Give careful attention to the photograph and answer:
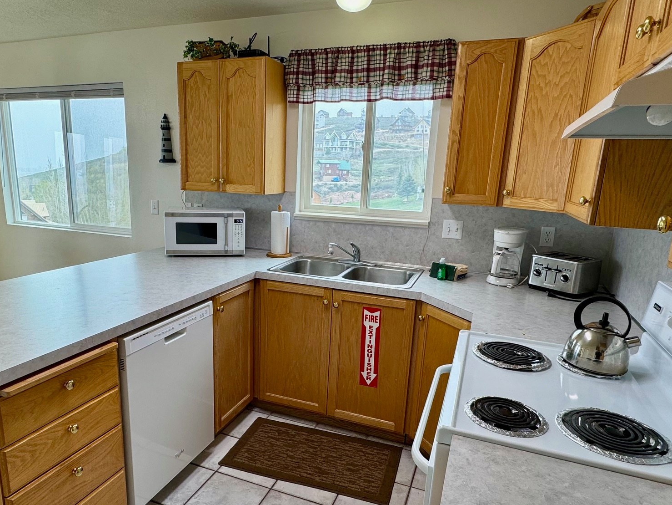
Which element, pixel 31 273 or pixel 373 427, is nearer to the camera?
pixel 373 427

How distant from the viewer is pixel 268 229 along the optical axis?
3.11m

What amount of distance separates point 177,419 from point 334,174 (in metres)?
1.80

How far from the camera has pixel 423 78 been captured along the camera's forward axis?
2.63 metres

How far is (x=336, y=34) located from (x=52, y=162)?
8.71 feet

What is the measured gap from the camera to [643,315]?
1.72 metres

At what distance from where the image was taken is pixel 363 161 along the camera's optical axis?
294cm

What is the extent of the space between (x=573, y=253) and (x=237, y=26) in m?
2.47

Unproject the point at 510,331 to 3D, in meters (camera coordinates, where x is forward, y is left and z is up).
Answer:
(1.74, -0.65, -0.30)

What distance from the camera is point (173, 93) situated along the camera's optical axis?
10.5 feet

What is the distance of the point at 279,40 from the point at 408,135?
102 centimetres

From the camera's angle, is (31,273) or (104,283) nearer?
(104,283)

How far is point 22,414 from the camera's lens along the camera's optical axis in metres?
1.21

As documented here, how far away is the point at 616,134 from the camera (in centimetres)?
138

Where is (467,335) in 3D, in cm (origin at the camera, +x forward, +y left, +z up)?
(165, -46, -30)

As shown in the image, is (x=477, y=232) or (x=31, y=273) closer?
(x=477, y=232)

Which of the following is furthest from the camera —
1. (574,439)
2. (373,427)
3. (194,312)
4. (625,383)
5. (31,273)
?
(31,273)

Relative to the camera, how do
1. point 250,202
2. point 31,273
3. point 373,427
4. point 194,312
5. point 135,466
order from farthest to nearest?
point 31,273
point 250,202
point 373,427
point 194,312
point 135,466

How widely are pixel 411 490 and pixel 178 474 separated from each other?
110cm

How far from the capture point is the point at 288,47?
292 cm

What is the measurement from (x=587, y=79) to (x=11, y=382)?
2.34m

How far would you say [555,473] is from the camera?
897mm

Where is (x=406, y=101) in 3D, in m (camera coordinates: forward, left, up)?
(2.78, -0.40, 0.88)
